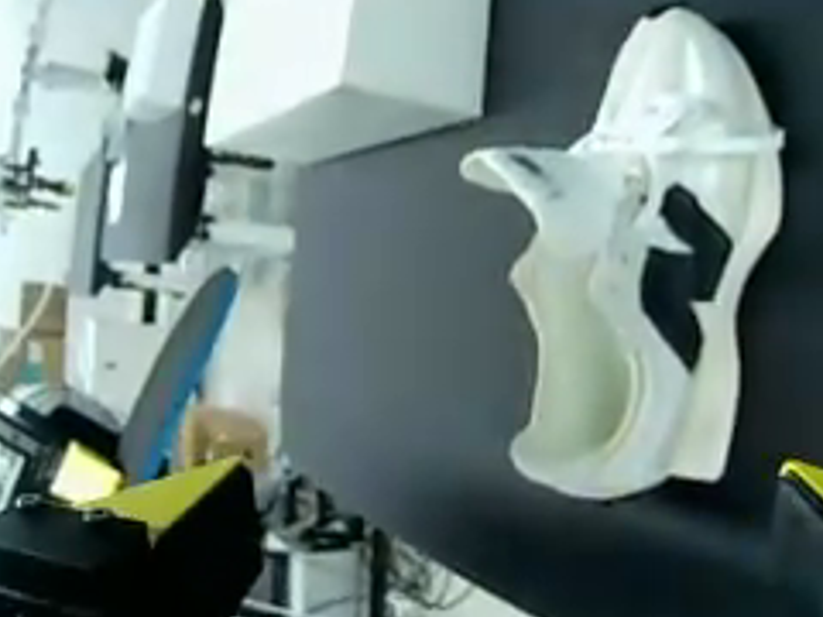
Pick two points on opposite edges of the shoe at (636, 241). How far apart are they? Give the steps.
Physical span: about 24.1 cm
Opposite edges: (609, 78), (677, 477)
Span in pixels = sqrt((677 - 609)^2 + (477 - 78)^2) = 405 px
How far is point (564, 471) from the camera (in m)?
0.362
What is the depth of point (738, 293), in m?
0.405
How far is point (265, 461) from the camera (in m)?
2.732
